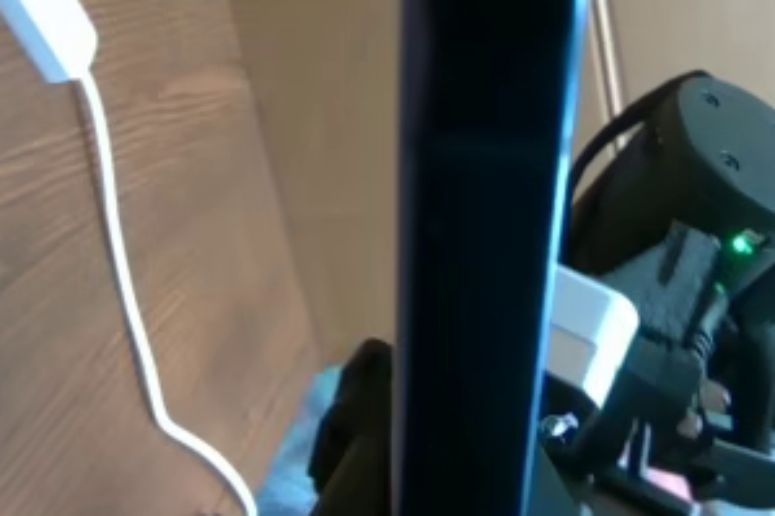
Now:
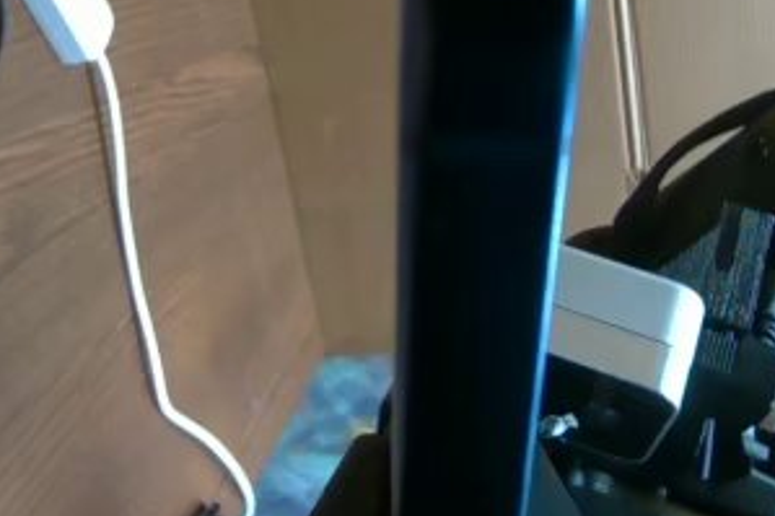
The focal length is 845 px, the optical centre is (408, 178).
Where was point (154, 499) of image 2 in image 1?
[155, 512]
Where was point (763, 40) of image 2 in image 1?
[740, 32]
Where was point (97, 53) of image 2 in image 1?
[80, 71]
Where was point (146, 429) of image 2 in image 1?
[145, 442]
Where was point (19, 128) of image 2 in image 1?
[6, 148]
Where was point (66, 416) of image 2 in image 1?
[63, 432]
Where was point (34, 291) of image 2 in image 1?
[27, 309]
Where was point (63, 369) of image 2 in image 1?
[59, 386]
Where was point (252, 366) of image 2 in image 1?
[248, 378]
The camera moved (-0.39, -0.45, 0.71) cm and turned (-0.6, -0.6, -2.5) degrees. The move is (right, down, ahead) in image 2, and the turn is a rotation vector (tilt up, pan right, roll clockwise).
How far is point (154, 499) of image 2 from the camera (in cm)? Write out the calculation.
Match in image 1: (155, 512)
Lens distortion: small
Without the rotation = (155, 512) rotated by (0.6, 0.6, 2.5) degrees = (152, 490)
Shift in y = 490 - 499 = -9 px, too small to triangulate
Depth ≈ 68.8 cm
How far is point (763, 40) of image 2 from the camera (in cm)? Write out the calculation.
Match in image 1: (740, 32)
Lens distortion: small
Without the rotation = (740, 32) rotated by (0.6, 0.6, 2.5) degrees = (757, 37)
Shift in x = 757 - 763 = -6 px, too small to triangulate
Depth ≈ 96.3 cm
